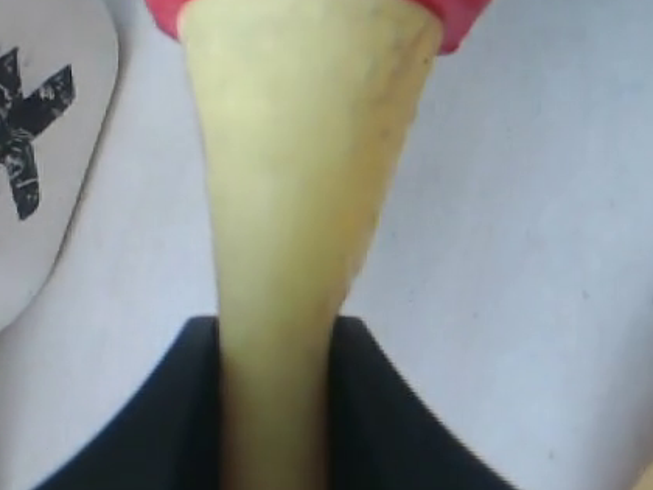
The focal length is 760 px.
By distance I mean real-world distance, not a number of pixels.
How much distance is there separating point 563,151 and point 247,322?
17.5 cm

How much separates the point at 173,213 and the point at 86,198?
37 millimetres

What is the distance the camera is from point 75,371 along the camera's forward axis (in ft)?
0.891

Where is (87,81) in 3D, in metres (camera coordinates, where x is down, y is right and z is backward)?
(-0.057, -0.084, -0.262)

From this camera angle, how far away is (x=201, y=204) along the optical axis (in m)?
0.273

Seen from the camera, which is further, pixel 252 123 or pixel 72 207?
pixel 72 207

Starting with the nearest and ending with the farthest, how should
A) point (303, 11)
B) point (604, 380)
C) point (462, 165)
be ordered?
point (303, 11)
point (604, 380)
point (462, 165)

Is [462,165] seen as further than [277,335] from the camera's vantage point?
Yes

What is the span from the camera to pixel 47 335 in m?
0.277

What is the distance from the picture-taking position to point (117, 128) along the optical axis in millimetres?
287

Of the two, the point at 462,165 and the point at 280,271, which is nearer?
the point at 280,271

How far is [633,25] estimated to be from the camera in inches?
9.90

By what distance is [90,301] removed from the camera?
0.905ft

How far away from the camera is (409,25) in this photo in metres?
0.099

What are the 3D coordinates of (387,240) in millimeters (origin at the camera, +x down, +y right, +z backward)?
(-2, 20, -256)

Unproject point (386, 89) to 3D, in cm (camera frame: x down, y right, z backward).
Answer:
(-2.0, 0.8, -10.0)

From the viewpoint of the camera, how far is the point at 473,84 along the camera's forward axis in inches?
10.22

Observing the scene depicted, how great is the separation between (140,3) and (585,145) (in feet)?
0.579

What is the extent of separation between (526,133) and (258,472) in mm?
182

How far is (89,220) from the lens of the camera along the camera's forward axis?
0.282 meters

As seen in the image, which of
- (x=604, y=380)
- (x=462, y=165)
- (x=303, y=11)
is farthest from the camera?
(x=462, y=165)

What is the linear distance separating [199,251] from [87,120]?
62mm

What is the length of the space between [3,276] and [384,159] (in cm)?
18.3
